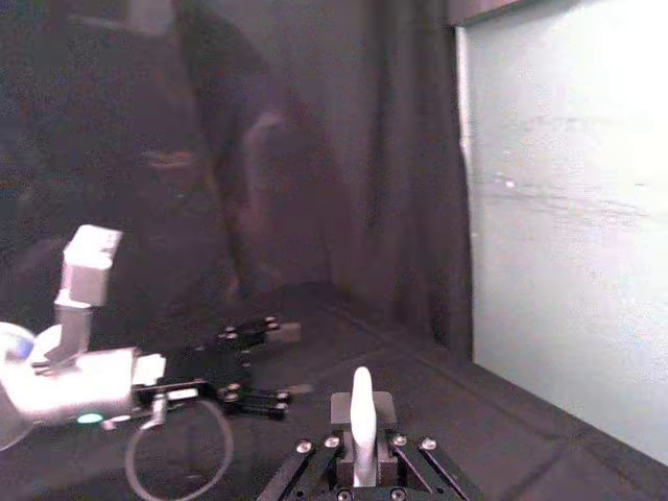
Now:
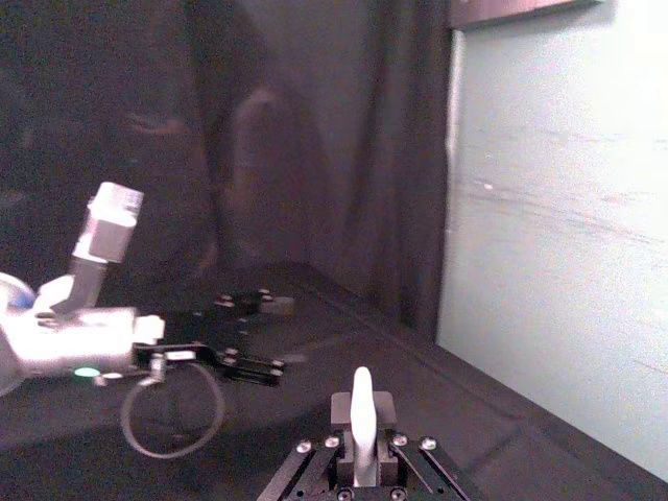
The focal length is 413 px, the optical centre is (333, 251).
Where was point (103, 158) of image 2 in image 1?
[117, 197]
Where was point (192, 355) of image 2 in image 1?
[195, 392]
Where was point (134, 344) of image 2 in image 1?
[133, 387]
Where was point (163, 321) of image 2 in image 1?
[164, 360]
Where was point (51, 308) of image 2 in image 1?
[45, 356]
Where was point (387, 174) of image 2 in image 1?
[402, 183]
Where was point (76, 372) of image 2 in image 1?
[79, 419]
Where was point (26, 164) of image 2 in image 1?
[46, 211]
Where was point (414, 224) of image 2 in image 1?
[436, 231]
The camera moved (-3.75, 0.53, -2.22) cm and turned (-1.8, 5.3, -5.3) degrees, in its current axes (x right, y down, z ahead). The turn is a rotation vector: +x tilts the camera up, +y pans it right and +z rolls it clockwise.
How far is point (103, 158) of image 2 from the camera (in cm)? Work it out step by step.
In image 1: (117, 197)
Lens distortion: small
With the camera's turn undone = (117, 197) rotated by (1.8, -5.3, 5.3) degrees = (71, 158)
Parallax in x = 71 − 103 = -32 px
Pixels from centre = 71 − 333 = -262 px
Depth = (focal length × move right − pixels from centre × move ahead) / parallax = (413 × (-3.75) − (-262) × (-2.22)) / (-32) = (-1548.75 − 581.64) / (-32) = -2130.39 / (-32) = 66.6 cm
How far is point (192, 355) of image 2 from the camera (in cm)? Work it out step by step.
In image 1: (195, 392)
Lens distortion: small
With the camera's turn undone = (195, 392) rotated by (1.8, -5.3, 5.3) degrees = (140, 367)
Parallax in x = 140 − 192 = -52 px
Pixels from centre = 140 − 333 = -193 px
Depth = (focal length × move right − pixels from centre × move ahead) / parallax = (413 × (-3.75) − (-193) × (-2.22)) / (-52) = (-1548.75 − 428.46) / (-52) = -1977.21 / (-52) = 38.0 cm
